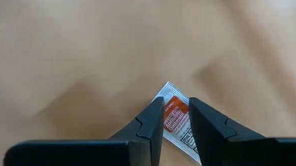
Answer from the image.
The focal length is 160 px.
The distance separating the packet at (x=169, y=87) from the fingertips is 1.9 centimetres.
